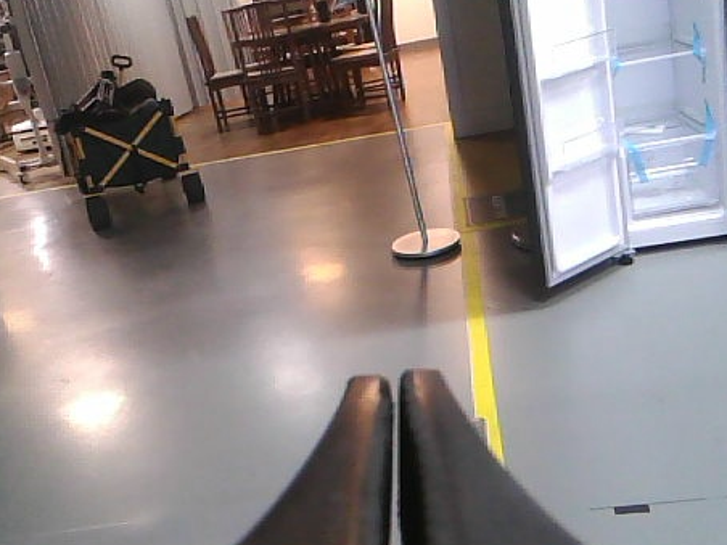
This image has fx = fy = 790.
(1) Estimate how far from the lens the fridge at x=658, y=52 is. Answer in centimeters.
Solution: 278.2
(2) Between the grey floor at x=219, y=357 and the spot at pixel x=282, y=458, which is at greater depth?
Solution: grey floor at x=219, y=357
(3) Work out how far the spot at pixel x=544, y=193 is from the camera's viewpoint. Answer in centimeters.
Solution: 226.4
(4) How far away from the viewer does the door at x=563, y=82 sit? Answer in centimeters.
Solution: 221.1
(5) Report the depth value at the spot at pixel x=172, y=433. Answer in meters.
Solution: 2.130
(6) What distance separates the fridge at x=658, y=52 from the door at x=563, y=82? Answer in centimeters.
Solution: 79.3
